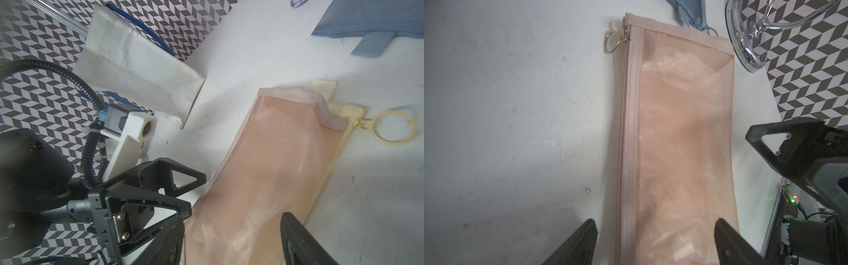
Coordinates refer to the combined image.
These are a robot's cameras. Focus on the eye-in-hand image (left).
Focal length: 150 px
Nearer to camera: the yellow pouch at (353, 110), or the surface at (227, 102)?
yellow pouch at (353, 110)
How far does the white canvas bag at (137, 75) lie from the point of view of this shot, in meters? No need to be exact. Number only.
0.34
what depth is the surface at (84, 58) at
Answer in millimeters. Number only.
290
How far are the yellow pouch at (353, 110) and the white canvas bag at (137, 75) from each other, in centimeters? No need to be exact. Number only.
39
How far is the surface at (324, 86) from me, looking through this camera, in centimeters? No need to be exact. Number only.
15
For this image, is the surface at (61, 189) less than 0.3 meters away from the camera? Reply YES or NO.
YES.
